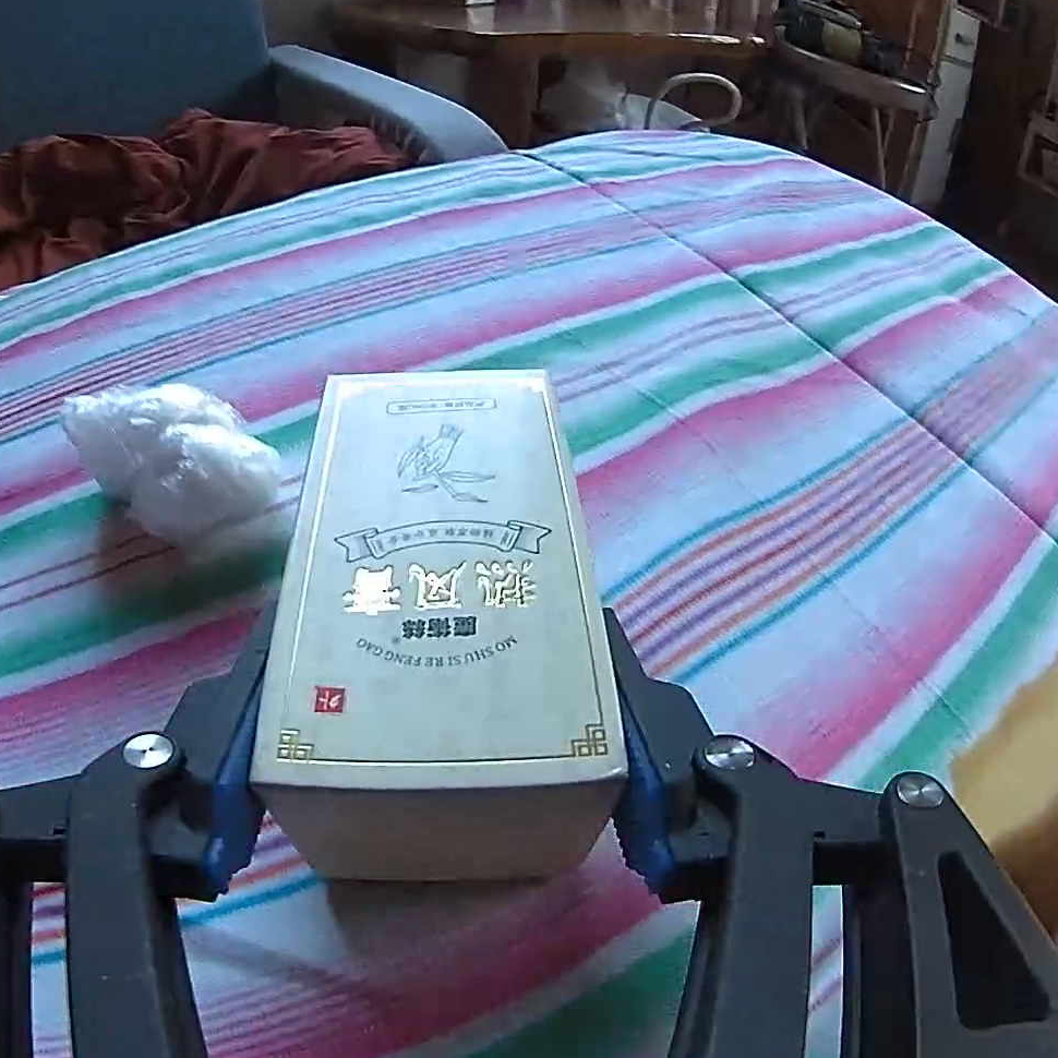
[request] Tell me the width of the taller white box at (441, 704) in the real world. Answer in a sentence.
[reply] My estimate is 50 millimeters.
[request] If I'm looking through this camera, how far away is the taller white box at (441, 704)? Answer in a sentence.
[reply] I'd say 88 millimeters.
